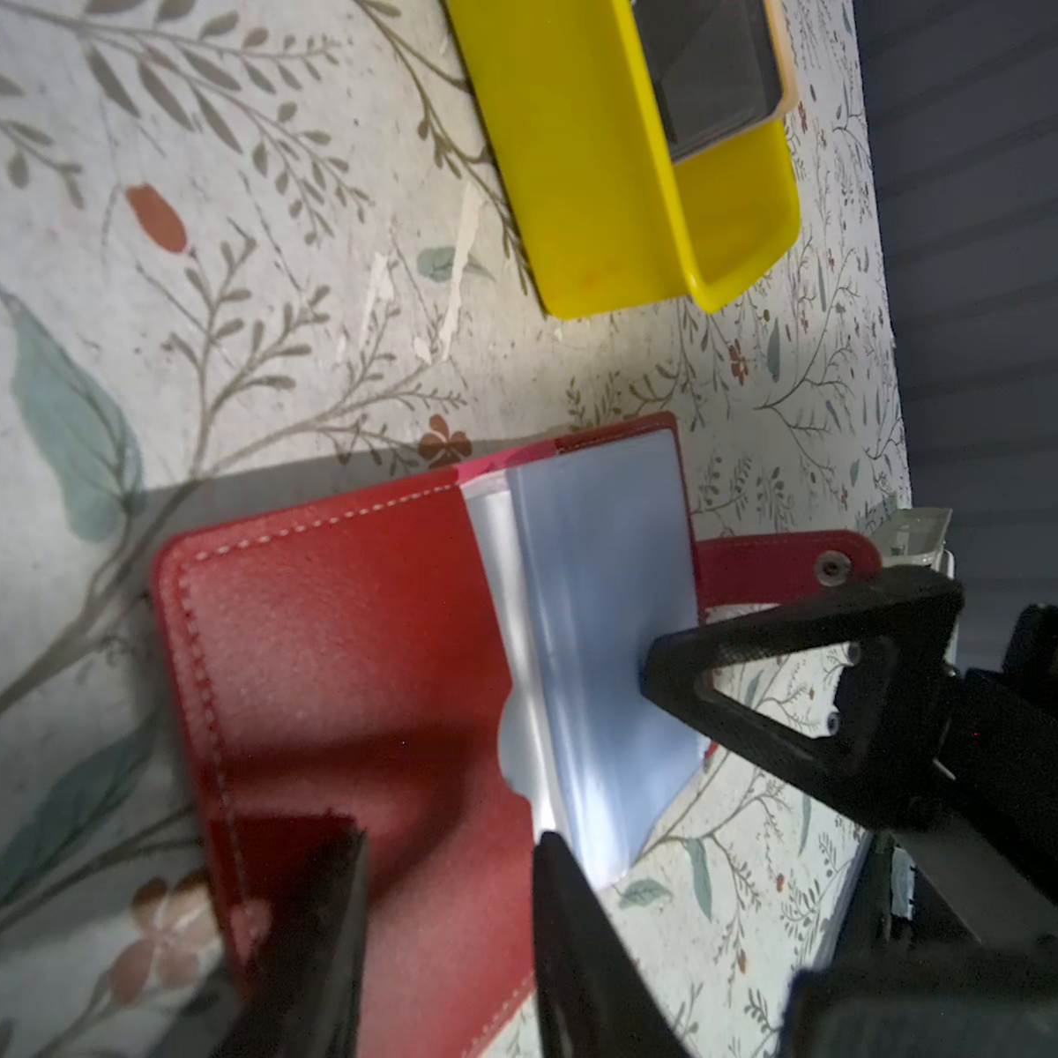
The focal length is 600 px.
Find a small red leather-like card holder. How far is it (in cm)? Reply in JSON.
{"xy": [324, 607], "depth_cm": 9.6}
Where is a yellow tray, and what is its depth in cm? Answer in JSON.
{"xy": [642, 229], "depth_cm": 12.1}
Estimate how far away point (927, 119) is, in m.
0.499
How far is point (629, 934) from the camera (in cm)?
16.1
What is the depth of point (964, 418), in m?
0.517
